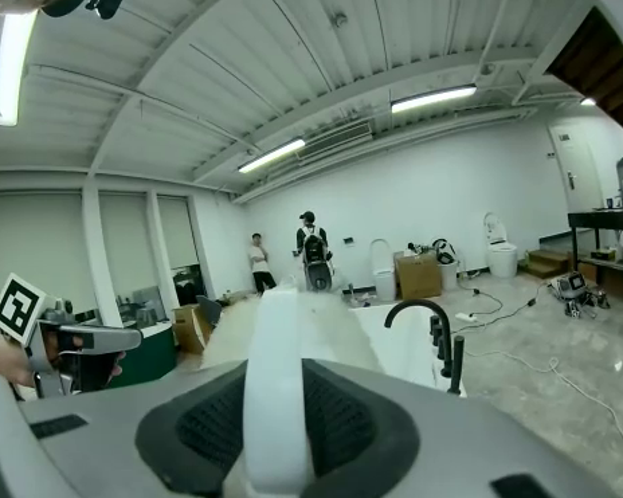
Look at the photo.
The estimated depth of the spot at pixel (x=359, y=175) from the camera is 3.66 m.
The estimated depth of the spot at pixel (x=377, y=282) from the camera is 3.08 m.
The estimated depth of the spot at pixel (x=391, y=110) from the camera is 2.25 m.
The estimated depth of the spot at pixel (x=187, y=144) from the camera is 2.27 m.
